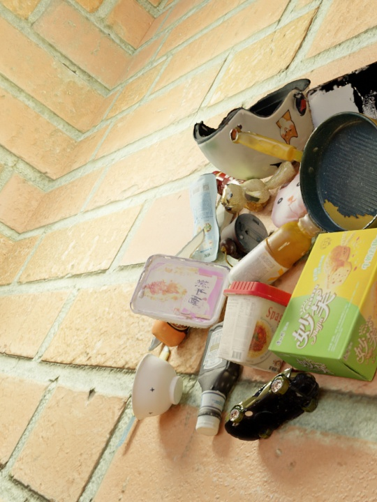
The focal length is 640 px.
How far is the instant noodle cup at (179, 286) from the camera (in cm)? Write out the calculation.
Edge pixels: (137, 282), (225, 300)
Physical size ≈ 17.1 cm
Size in pixels = √((225 - 137)² + (300 - 282)²) = 90 px
Distance = focal length × physical size / size in pixels = 640 × 17.1 / 90 = 121.6 cm
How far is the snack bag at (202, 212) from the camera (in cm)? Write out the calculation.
Edge pixels: (204, 174), (206, 262)
Physical size ≈ 19.0 cm
Size in pixels = √((206 - 204)² + (262 - 174)²) = 88 px
Distance = focal length × physical size / size in pixels = 640 × 19.0 / 88 = 138.2 cm
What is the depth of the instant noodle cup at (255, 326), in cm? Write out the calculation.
Edge pixels: (259, 282), (249, 367)
Physical size ≈ 13.6 cm
Size in pixels = √((259 - 249)² + (367 - 282)²) = 86 px
Distance = focal length × physical size / size in pixels = 640 × 13.6 / 86 = 101.2 cm
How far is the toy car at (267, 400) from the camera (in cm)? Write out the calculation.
Edge pixels: (226, 432), (315, 379)
Physical size ≈ 14.7 cm
Size in pixels = √((315 - 226)² + (432 - 379)²) = 104 px
Distance = focal length × physical size / size in pixels = 640 × 14.7 / 104 = 90.5 cm
